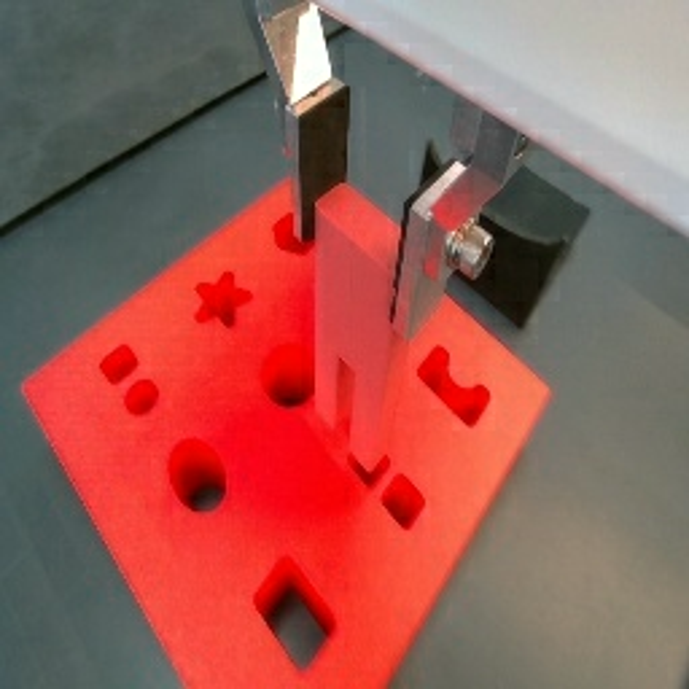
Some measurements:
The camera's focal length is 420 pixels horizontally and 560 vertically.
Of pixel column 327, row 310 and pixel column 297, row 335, pixel column 327, row 310 is higher.
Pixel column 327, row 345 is 11.6 cm above the table.
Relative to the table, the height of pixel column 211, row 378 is 4.9 cm.
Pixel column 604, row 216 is 0.0 cm above the table.
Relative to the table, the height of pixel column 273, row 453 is 4.9 cm.
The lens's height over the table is 26.6 cm.
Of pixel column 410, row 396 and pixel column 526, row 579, pixel column 526, row 579 is lower.
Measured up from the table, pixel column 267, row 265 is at 5.0 cm.
